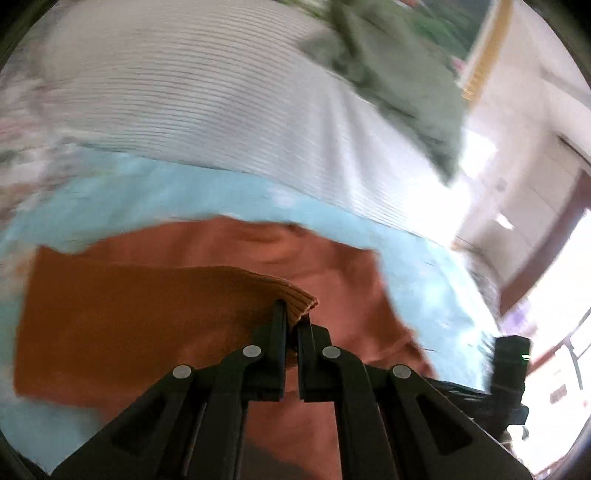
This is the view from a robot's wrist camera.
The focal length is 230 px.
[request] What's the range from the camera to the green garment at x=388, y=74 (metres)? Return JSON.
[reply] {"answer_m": 0.337}
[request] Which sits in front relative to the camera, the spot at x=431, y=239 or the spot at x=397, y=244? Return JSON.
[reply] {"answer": "spot at x=397, y=244"}
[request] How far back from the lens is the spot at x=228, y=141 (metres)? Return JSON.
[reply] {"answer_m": 0.379}
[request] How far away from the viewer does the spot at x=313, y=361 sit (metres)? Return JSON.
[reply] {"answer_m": 0.075}
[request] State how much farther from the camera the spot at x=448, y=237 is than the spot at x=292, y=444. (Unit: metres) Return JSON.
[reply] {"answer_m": 0.711}
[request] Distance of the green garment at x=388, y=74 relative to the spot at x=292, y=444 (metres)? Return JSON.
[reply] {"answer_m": 0.607}
